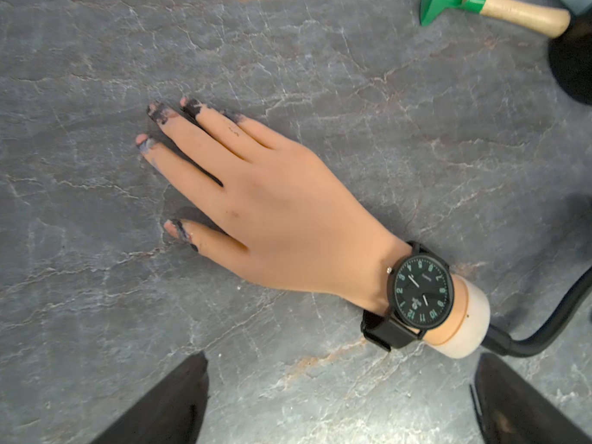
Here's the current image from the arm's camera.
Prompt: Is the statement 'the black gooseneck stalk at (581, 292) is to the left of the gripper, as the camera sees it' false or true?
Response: false

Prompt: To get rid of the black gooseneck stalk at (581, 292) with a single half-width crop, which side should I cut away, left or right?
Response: right

